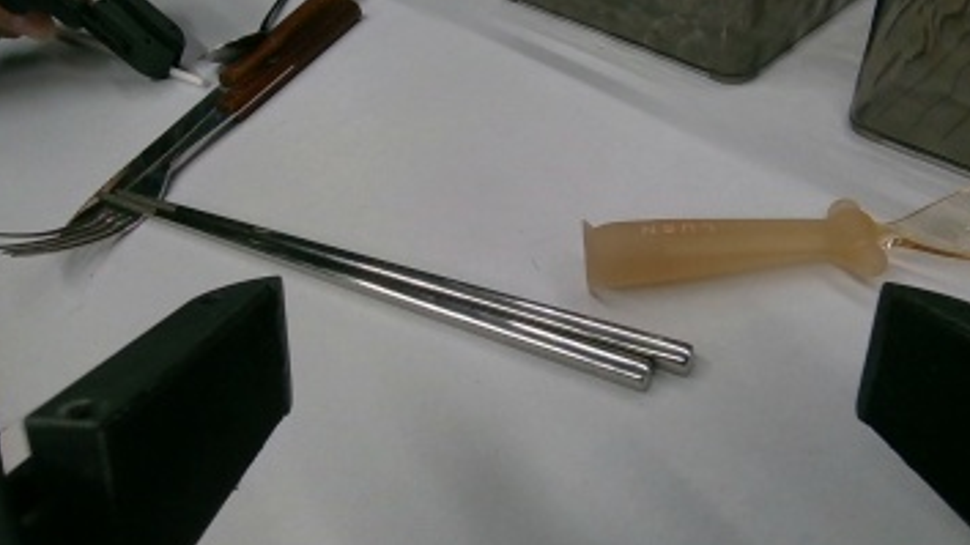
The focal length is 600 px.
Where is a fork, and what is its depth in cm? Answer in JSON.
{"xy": [324, 17], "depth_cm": 31.1}
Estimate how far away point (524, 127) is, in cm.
23.3
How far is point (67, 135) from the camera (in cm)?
30.1
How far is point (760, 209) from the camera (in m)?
0.18
